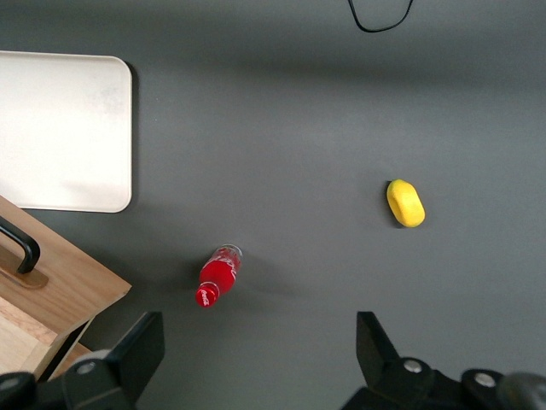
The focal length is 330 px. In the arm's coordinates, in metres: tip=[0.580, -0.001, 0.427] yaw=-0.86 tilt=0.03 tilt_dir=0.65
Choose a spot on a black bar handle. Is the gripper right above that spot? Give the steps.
Black bar handle: pixel (29, 245)
Where the gripper would land: (272, 211)
Gap right in the image ≈ -0.241 m
Gap up in the image ≈ 0.000 m
Image right, in the arm's axes = (cos(yaw), sin(yaw)) = (cos(-0.86), sin(-0.86)) = (0.652, -0.758)
Image up, in the arm's axes = (-sin(yaw), cos(yaw)) = (0.758, 0.652)
Move = gap right × image right + gap up × image up = -0.241 × (0.652, -0.758) + 0.000 × (0.758, 0.652) = (-0.157, 0.183) m
Target = tip + move = (0.580, -0.001) + (-0.157, 0.183) = (0.423, 0.182) m
Distance to move = √((-0.157)² + 0.183²) = 0.241 m
Lined up (within 0.02 m)? 0.241 ≥ 0.02, so no
